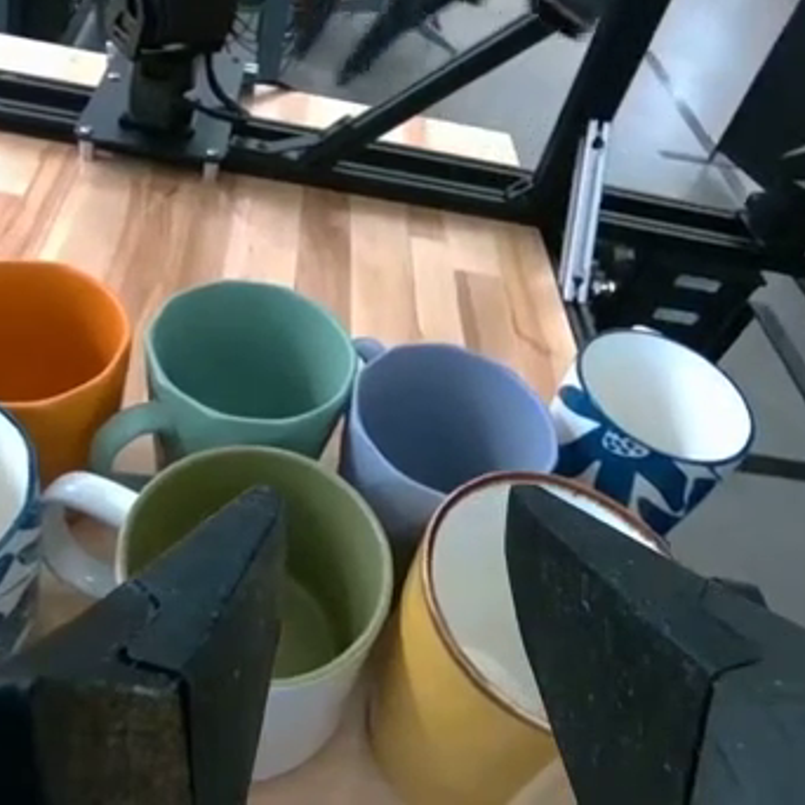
Operator: To move the patterned mug at (653, 420) away from the middle of the image, do I slide it right or left?
a) left b) right
Robot: b
Operator: If the smooth blue-grey ceramic mug at (450, 424) is pushed straight away from the patterned mug at (653, 420), which way does the smooth blue-grey ceramic mug at (450, 424) slide in the image, right or left?
a) left b) right
Robot: a
Operator: Would a gripper moving from the orange mug at (15, 333) to the smooth blue-grey ceramic mug at (450, 424) need to go leftward in the frame?
a) yes b) no
Robot: b
